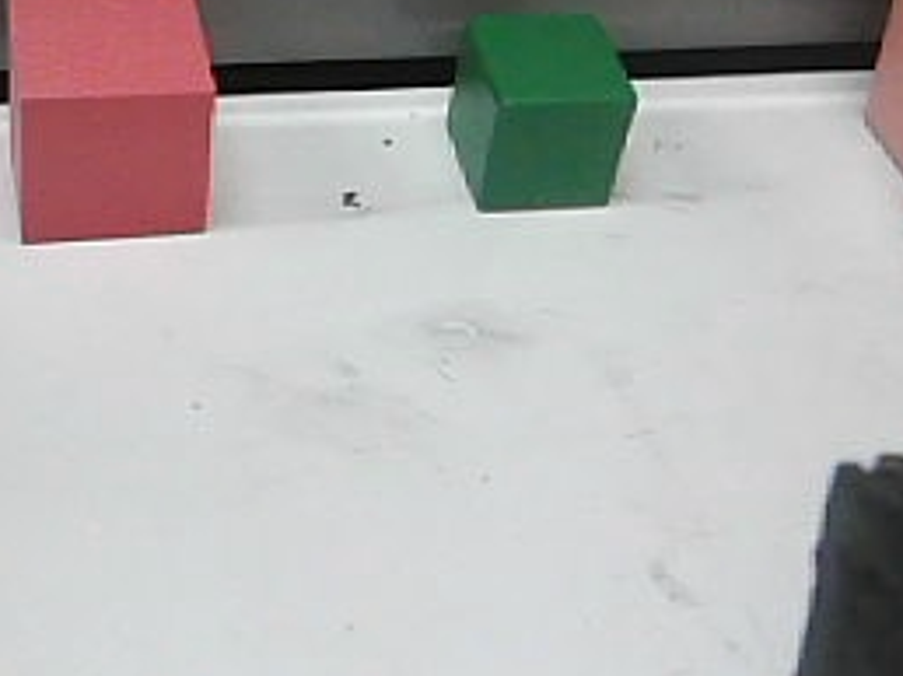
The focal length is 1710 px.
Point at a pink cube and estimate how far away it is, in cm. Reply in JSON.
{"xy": [113, 89], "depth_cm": 51.9}
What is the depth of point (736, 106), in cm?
65.6
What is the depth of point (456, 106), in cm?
61.0
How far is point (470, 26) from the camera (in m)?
0.593
